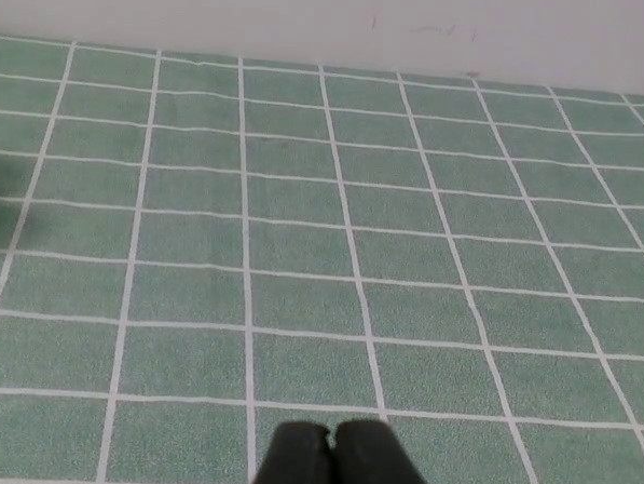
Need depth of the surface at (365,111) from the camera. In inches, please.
21.2 inches

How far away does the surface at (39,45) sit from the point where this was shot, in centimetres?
54.5 centimetres

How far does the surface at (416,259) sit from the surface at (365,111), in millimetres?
139 millimetres

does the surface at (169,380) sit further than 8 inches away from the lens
yep

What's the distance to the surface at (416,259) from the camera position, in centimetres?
42.6 centimetres

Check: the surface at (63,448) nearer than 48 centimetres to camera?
yep

